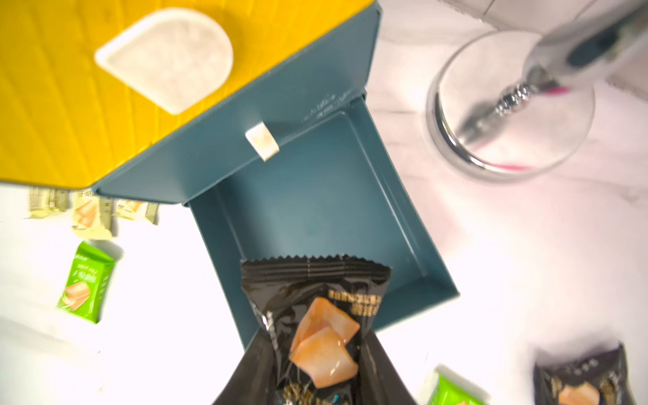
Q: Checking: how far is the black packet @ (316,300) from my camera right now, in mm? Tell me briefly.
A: Its depth is about 72 millimeters.
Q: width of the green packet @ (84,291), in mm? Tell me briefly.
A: Around 43 millimeters across.
